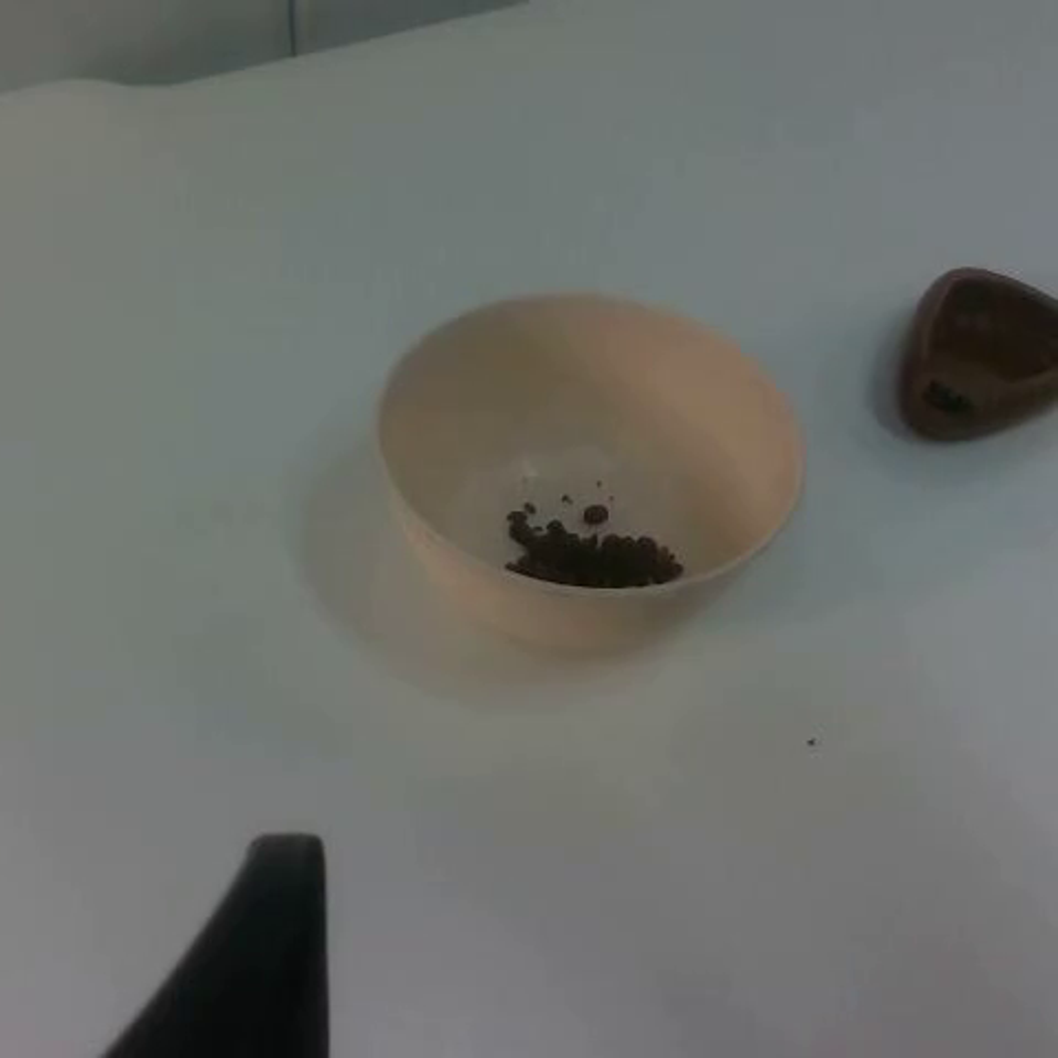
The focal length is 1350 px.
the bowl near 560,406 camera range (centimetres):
53
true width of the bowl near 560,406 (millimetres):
141
